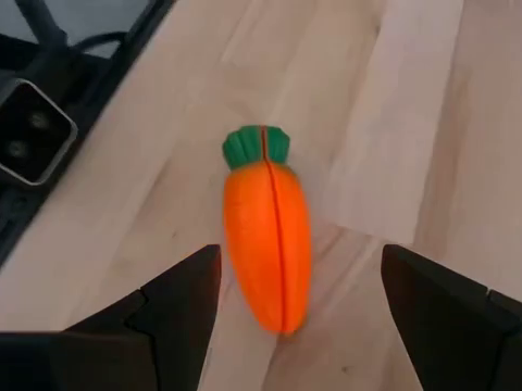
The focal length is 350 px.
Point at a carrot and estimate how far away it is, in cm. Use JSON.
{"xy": [268, 255], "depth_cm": 13.4}
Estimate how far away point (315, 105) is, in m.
0.20
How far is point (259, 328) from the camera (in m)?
0.15
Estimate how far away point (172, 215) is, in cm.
18.0
